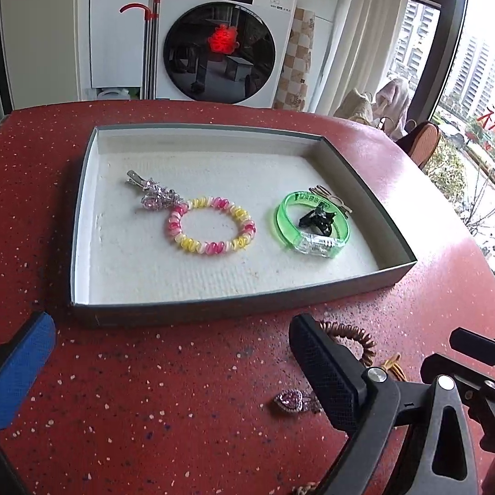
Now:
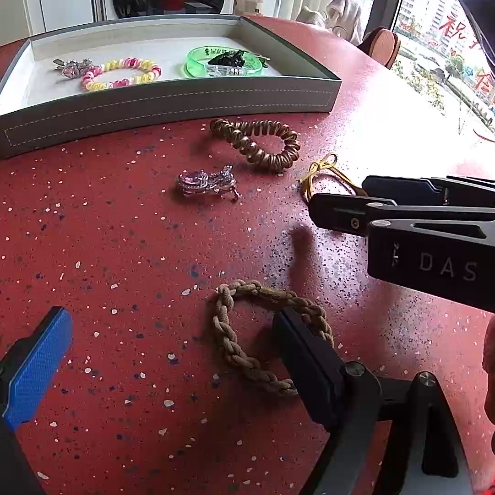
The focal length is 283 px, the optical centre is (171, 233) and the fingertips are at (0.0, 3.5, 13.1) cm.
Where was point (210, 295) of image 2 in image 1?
[288, 492]
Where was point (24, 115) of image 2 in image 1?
[120, 309]
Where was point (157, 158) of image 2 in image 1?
[256, 365]
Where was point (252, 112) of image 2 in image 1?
[336, 297]
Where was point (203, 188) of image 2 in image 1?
[298, 411]
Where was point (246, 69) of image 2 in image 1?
[336, 241]
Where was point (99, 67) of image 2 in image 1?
[186, 204]
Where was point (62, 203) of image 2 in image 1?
[166, 411]
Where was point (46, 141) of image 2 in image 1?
[139, 325]
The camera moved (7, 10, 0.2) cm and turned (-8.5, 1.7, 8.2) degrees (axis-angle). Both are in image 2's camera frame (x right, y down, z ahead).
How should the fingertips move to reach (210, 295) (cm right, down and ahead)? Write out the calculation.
Same point in image 1: (288, 492)
Lens distortion: too large to triangulate
Depth by eye ≈ 12.6 cm
Right of the camera = (x - centre x) · depth / focal length = (210 - 171) · 12.6 / 283 = 1.7 cm
Down from the camera = (y - centre y) · depth / focal length = (295 - 233) · 12.6 / 283 = 2.8 cm
Offset = (right, down, depth) - fingertips = (1.7, 2.8, 12.6) - (0.0, 3.5, 13.1) = (1.7, -0.7, -0.5) cm
Between the fingers? yes
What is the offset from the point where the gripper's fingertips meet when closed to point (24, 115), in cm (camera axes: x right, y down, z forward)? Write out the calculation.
Same point in image 1: (120, 309)
Lens distortion: too large to triangulate
Depth by eye ≈ 15.6 cm
Right of the camera ≈ -9.6 cm
Down from the camera ≈ -7.7 cm
Offset = (right, down, depth) - fingertips = (-9.6, -7.7, 15.6) - (0.0, 3.5, 13.1) = (-9.6, -11.2, 2.5) cm
Between the fingers? no
